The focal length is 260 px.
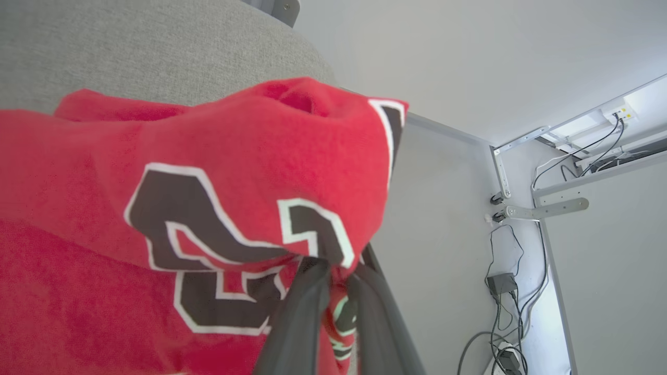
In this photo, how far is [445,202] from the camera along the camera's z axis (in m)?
0.778

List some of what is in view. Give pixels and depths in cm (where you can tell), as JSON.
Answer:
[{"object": "power adapter", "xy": [502, 283], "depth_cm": 75.0}, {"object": "garment", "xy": [157, 157]}]

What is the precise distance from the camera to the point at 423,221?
73.1 cm

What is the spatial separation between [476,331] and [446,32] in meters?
0.741

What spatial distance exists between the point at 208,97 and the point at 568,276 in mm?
908

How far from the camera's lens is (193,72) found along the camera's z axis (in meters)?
0.251

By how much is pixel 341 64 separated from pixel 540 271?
94.5cm

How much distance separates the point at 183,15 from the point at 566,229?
0.960 meters

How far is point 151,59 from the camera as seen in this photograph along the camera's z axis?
9.14 inches

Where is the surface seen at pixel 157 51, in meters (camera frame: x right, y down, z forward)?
(-0.168, -0.130, 0.239)

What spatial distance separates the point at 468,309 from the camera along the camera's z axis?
681mm

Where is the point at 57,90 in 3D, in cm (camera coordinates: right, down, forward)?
(-20.5, -7.2, 18.0)

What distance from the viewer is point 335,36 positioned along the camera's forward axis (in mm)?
553

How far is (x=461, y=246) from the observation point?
0.741 meters

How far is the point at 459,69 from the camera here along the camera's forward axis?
2.136 feet

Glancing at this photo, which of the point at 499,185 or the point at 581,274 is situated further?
the point at 499,185

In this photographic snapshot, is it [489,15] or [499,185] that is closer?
[489,15]

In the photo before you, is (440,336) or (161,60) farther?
(440,336)
